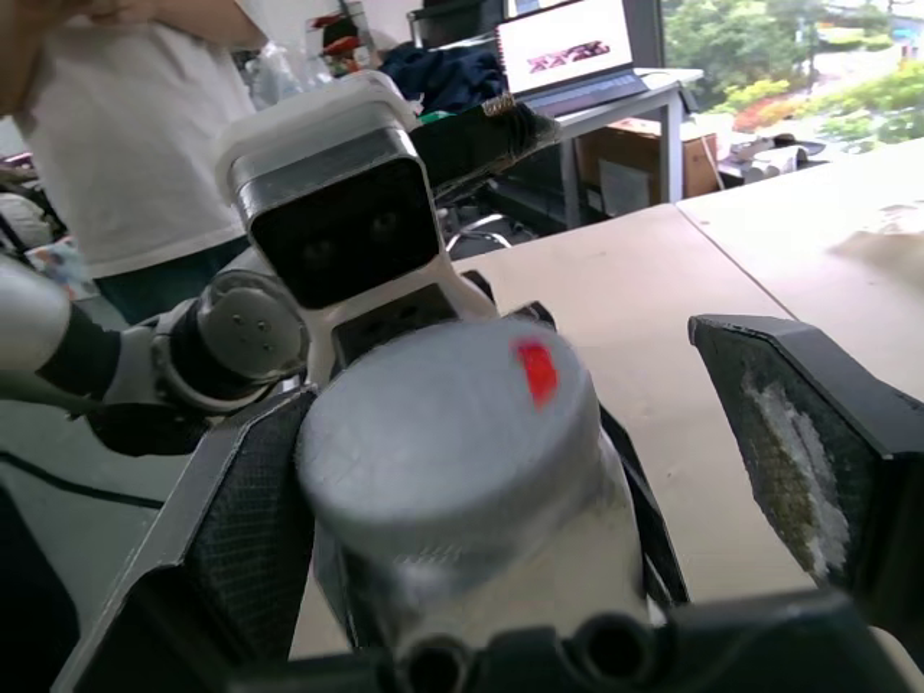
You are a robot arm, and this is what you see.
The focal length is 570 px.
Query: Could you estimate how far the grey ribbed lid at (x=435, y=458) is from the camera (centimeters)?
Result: 8.2
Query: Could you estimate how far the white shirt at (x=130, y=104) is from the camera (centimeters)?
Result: 88.9
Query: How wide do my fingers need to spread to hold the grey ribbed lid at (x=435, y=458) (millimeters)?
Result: 46
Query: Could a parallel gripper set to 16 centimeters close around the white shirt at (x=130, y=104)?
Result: No
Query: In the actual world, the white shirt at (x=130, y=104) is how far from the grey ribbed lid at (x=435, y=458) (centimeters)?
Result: 103.4
